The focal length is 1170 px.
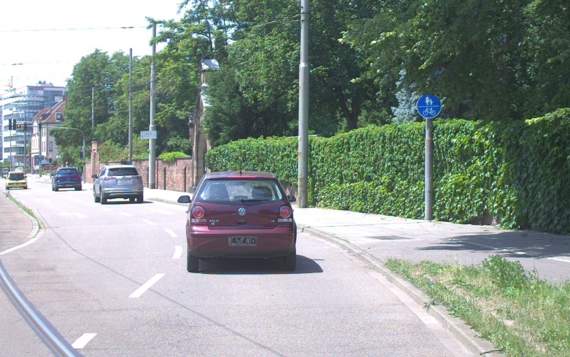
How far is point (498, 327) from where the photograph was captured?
10.6 metres

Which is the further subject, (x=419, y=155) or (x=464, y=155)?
(x=419, y=155)

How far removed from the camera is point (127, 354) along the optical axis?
10024 mm

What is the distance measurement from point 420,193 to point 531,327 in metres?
19.4

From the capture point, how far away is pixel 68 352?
9.88m

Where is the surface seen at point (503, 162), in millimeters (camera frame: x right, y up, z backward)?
(4705, 333, -25226)

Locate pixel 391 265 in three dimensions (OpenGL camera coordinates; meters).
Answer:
(1.62, -1.31, -17.71)

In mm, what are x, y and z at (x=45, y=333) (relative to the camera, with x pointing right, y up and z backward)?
(-2350, -1512, -11490)

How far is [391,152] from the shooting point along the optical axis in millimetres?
32095

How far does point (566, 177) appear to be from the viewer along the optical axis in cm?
2236

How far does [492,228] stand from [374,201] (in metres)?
8.28

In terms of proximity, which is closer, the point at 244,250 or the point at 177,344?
the point at 177,344

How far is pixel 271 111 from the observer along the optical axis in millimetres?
50121

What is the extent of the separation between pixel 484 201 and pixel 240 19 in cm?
3685

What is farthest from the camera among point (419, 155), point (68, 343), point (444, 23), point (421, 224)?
point (419, 155)

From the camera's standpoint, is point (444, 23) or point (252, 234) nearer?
point (252, 234)

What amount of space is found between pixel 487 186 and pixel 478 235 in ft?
9.88

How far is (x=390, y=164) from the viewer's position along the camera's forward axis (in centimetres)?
3221

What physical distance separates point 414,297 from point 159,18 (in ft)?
154

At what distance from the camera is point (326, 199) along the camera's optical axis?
3872 centimetres

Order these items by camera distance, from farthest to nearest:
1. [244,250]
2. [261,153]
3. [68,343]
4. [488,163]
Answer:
1. [261,153]
2. [488,163]
3. [244,250]
4. [68,343]

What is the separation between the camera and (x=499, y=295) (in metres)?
13.1

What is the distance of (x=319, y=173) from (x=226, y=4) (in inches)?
940
